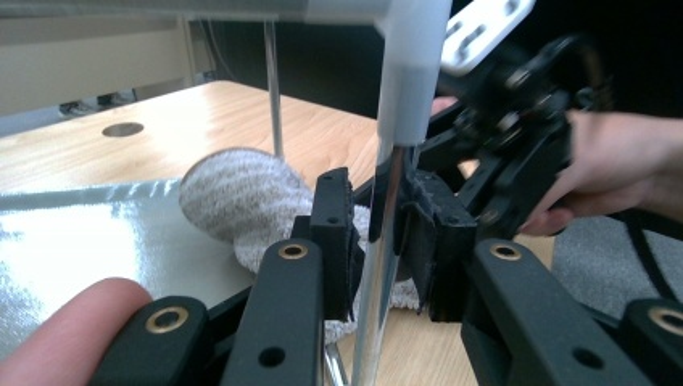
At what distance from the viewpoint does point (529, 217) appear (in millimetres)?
188

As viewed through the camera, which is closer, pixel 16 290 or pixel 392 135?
pixel 392 135

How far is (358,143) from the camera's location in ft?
1.514

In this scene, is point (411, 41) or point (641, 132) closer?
point (411, 41)

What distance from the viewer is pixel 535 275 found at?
0.065 metres

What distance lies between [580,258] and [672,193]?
1220 mm

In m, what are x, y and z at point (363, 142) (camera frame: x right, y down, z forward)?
(0.029, -0.068, 0.465)

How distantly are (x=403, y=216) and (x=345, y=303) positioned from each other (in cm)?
2.9

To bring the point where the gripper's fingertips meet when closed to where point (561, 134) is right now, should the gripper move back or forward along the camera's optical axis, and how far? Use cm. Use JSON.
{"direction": "forward", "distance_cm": 5.8}

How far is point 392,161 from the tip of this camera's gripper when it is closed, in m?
0.023

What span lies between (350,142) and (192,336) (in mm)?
418

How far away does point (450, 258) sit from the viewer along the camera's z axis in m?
0.078

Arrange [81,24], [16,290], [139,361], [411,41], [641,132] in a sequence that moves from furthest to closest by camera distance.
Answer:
1. [81,24]
2. [16,290]
3. [641,132]
4. [411,41]
5. [139,361]

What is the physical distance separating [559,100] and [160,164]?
381mm

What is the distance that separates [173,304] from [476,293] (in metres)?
0.059

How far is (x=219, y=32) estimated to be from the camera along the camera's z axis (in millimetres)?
1390

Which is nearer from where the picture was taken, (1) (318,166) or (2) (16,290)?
(2) (16,290)

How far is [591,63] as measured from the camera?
18.7 centimetres

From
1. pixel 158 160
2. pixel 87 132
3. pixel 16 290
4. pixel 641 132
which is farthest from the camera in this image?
pixel 87 132

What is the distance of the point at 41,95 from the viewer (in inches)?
52.11

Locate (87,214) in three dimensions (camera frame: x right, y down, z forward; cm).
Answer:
(-22.7, 1.9, 31.0)

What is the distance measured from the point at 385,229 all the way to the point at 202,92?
23.45 inches

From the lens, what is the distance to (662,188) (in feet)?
0.716

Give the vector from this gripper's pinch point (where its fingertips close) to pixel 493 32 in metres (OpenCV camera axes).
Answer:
(0.057, -0.072, 0.041)

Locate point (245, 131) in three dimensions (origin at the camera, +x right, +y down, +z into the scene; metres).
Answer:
(-0.130, -0.085, 0.477)

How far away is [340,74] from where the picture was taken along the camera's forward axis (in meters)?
1.108

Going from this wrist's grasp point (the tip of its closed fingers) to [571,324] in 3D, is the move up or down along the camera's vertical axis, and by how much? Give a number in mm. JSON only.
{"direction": "down", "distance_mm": 18}
